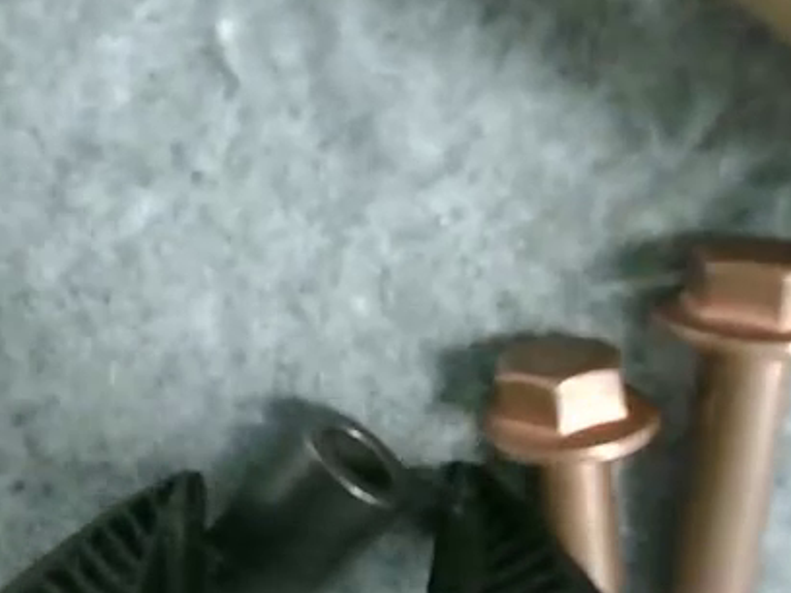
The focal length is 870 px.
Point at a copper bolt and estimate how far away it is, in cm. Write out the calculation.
Location: (567, 415)
Endpoints: (541, 492), (656, 413)
Size in the image = sqrt((656 - 541)^2 + (492 - 413)^2) = 140 px
Actual size: about 1.7 cm
Distance = focal length * actual size / size in the image = 870 * 1.7 / 140 = 10.6 cm
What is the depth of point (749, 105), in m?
0.098
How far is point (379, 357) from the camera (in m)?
0.116
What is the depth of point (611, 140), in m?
0.102
